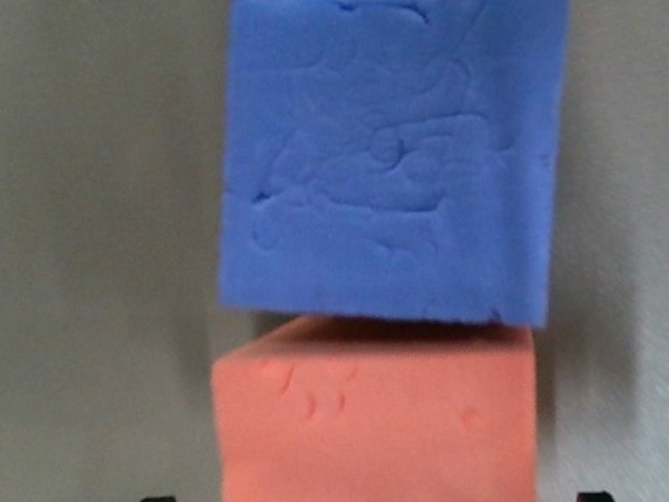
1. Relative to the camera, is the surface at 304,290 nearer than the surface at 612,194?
Yep
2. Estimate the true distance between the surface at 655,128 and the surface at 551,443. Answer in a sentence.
They're about 8.6 cm apart.
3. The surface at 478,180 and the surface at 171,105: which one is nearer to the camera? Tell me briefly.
The surface at 478,180, I think.
